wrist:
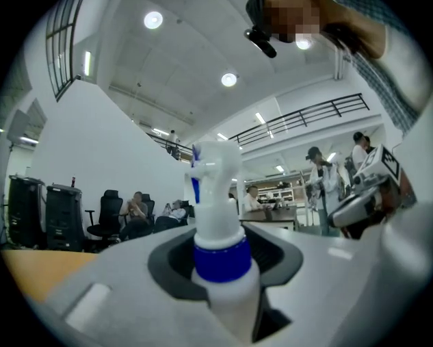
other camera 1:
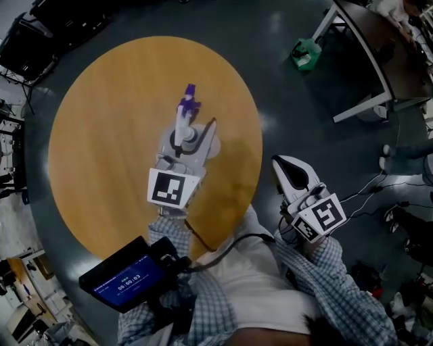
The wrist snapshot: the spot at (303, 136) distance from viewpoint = 2.2 meters
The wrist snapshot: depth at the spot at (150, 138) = 2.2 meters
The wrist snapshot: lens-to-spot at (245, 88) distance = 3.4 meters
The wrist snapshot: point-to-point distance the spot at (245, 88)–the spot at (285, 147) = 3.0 meters
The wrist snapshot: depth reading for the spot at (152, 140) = 2.2 meters
